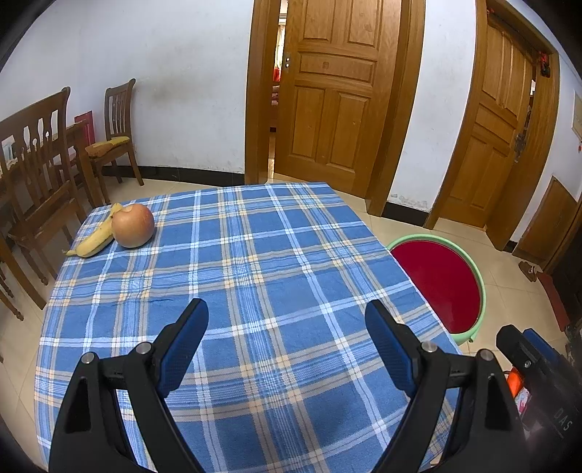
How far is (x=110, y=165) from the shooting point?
1.542 metres

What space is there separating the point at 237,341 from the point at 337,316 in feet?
0.386

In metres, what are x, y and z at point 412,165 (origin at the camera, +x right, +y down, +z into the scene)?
(0.776, -0.474, 1.193)

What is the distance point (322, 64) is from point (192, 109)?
936 mm

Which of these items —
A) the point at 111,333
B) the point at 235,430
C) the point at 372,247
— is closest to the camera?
the point at 235,430

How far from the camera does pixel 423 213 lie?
1.369 meters

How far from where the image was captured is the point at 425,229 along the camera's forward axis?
1.407m

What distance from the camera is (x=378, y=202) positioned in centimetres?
141.1

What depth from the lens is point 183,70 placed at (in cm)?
104.0

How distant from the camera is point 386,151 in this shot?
121.7 centimetres

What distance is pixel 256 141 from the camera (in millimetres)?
1329

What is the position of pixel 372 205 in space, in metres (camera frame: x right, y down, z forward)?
(0.573, -0.241, 1.446)

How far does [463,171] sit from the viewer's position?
1.302 m

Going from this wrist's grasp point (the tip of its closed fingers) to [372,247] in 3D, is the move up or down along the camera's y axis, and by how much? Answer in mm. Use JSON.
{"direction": "up", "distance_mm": 25}

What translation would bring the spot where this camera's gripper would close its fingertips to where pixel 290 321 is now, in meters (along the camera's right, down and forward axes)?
(0.003, 0.055, 0.109)

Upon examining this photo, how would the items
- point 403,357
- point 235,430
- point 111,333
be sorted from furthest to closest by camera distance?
point 111,333, point 235,430, point 403,357

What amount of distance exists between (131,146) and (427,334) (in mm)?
1977

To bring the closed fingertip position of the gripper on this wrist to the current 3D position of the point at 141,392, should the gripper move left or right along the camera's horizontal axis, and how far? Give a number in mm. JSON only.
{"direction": "left", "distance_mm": 45}

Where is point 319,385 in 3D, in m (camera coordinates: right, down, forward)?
(0.031, 0.141, 0.184)

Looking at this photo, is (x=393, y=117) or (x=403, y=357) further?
(x=393, y=117)

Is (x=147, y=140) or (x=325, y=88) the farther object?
(x=147, y=140)

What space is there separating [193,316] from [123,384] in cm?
4.9

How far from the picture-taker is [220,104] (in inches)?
46.96

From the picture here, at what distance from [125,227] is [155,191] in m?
1.540

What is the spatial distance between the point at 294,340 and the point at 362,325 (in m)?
0.083

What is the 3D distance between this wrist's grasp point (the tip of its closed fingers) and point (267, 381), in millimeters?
115
